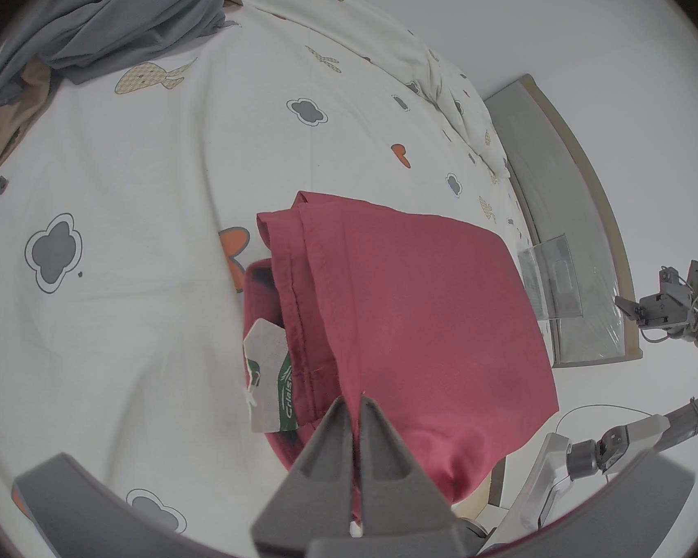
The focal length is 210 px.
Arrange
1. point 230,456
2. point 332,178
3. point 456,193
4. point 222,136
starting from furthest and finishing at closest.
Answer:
point 456,193 → point 332,178 → point 222,136 → point 230,456

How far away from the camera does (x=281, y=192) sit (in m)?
0.157

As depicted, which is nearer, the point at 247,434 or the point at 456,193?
the point at 247,434

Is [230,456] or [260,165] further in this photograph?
[260,165]

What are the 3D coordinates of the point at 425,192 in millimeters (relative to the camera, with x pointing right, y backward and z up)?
(109, -281, 124)

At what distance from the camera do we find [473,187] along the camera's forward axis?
41.4 centimetres

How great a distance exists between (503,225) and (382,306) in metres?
0.566

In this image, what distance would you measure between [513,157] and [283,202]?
48.54 inches

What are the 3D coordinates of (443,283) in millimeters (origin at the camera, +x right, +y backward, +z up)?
(72, -153, -3)

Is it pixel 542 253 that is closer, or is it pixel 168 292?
pixel 168 292

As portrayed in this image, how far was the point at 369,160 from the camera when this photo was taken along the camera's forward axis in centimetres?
22.7

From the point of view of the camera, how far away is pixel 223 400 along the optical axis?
3.92 inches

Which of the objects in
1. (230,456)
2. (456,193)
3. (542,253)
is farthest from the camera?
(542,253)

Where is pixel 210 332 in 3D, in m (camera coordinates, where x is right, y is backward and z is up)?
(-0.079, -0.106, -0.030)

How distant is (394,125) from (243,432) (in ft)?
1.326

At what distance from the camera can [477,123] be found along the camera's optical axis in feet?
1.532

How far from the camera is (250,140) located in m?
0.150

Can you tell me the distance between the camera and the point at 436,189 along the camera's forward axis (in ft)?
0.995

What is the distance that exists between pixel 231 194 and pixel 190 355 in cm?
10.8

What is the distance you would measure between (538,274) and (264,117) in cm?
69.9

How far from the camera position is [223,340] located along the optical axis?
109mm

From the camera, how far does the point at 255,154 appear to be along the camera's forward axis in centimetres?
15.0

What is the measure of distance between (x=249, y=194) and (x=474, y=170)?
560mm
